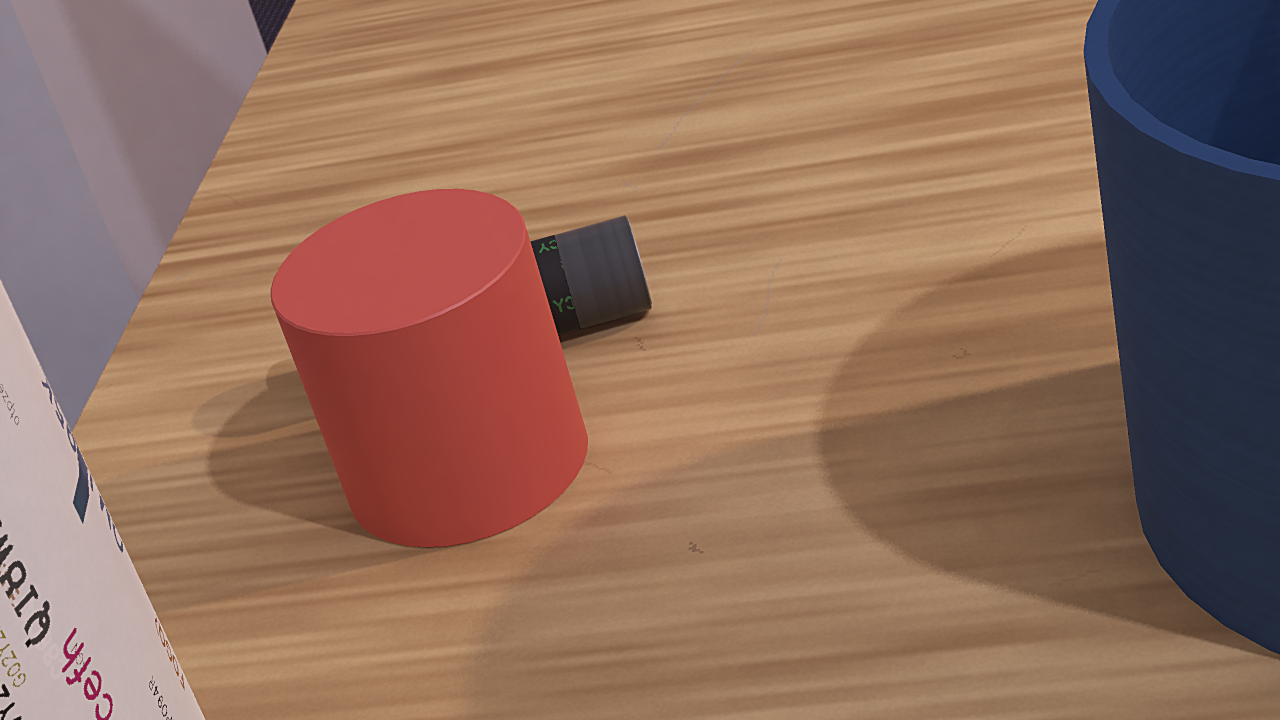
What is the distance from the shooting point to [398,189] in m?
0.459

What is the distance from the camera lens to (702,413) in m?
0.365

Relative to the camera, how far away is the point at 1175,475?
0.947 ft

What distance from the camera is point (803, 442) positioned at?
35.1cm

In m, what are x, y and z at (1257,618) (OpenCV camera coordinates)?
(0.085, 0.035, 0.287)

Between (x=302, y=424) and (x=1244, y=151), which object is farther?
(x=302, y=424)

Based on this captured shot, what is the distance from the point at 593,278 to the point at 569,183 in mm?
64

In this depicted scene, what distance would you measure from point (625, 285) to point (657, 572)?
71 mm

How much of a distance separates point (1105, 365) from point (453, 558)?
113 mm

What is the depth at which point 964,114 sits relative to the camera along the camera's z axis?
430mm

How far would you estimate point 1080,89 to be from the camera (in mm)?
428

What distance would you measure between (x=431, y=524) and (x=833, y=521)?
6.7 cm

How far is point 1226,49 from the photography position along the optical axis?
12.29 inches

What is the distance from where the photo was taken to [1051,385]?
1.145ft

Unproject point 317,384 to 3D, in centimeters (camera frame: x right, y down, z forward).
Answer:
(-5.2, 0.4, 33.8)

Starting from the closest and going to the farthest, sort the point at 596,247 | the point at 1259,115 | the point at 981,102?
the point at 1259,115 → the point at 596,247 → the point at 981,102
